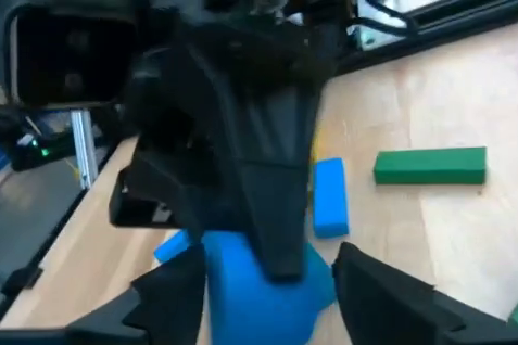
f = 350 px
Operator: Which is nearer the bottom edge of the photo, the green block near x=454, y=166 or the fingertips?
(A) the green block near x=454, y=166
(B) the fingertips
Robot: (B)
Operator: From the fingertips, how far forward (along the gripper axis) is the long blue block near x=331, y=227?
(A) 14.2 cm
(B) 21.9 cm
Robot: (A)
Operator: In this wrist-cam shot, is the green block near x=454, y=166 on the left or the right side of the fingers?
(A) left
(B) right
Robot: (B)
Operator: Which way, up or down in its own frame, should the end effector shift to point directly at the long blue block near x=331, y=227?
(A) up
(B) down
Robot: (B)
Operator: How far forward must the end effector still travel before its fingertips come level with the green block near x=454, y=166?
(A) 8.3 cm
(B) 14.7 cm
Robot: (B)
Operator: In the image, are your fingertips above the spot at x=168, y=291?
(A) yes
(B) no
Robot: (A)
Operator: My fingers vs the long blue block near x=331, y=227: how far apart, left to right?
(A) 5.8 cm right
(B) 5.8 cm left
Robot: (A)
